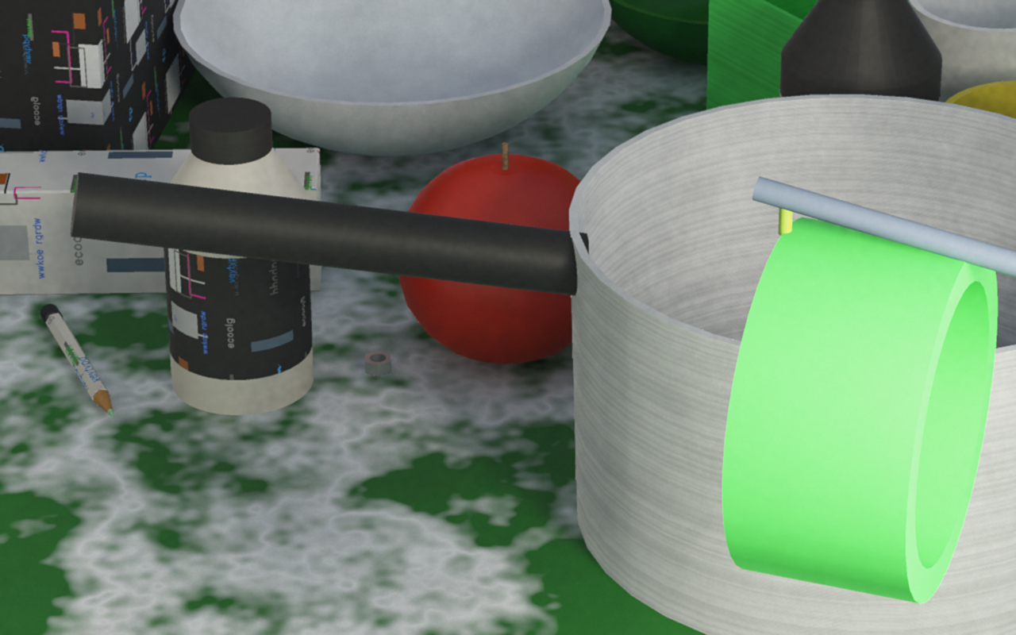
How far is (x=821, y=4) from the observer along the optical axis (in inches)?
52.37

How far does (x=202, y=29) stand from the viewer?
5.017 feet

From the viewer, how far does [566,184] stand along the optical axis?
131.4 cm

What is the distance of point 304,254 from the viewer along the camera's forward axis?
1.166 metres

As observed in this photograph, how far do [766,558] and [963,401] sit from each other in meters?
0.083

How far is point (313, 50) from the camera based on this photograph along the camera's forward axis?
61.82 inches

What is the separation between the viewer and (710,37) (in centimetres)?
146.0

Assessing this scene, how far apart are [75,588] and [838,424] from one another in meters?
0.408

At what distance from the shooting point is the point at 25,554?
1.222 meters

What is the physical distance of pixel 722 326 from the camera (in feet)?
4.293

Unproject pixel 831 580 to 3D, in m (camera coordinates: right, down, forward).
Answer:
(0.084, 0.068, 0.906)

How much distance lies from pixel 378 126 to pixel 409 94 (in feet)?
0.335

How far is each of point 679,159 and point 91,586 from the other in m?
0.260

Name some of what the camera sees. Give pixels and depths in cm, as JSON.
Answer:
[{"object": "nut", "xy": [378, 363], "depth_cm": 132.9}]

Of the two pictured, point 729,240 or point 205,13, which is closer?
point 729,240

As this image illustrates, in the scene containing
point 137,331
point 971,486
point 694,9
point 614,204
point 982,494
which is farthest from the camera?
point 694,9

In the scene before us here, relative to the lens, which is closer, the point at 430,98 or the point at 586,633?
the point at 586,633

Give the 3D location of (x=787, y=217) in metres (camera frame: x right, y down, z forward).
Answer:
(0.072, -0.026, 0.903)
